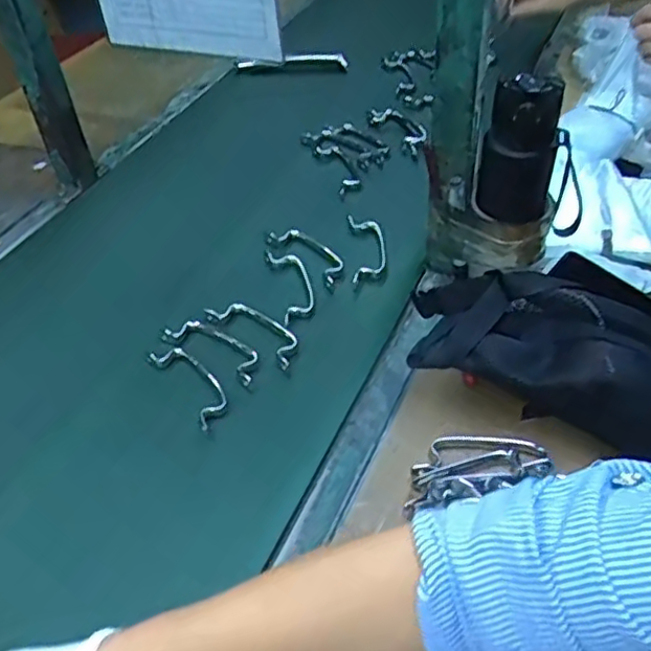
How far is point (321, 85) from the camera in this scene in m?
1.186

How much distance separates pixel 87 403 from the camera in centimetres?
82.0

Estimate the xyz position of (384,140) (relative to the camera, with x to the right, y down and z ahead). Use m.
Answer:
(0.086, -0.268, 0.974)

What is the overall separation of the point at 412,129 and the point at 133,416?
569mm

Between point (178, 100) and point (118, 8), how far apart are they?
0.429 metres

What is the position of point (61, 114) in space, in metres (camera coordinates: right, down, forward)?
(-0.349, -0.278, 0.886)

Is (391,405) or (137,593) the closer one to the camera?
(391,405)

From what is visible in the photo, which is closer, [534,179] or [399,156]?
[534,179]

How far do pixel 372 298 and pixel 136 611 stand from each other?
486mm

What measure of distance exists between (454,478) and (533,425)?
3.77 inches

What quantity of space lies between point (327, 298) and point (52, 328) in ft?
1.100

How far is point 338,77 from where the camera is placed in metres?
1.174

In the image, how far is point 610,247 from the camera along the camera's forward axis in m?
0.743

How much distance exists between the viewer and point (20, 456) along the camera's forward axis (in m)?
0.834

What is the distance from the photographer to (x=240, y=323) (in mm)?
724

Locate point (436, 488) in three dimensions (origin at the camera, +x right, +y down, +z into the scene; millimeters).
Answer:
(93, 136, 560)

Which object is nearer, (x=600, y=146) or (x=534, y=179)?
(x=534, y=179)

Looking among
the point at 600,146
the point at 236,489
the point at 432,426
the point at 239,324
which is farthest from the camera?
the point at 600,146

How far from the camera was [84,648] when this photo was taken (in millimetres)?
409

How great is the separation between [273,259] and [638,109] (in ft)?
1.885

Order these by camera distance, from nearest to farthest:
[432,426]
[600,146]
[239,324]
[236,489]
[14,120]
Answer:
1. [432,426]
2. [239,324]
3. [236,489]
4. [600,146]
5. [14,120]

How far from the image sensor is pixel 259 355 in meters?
0.681

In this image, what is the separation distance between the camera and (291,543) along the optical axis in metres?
0.555
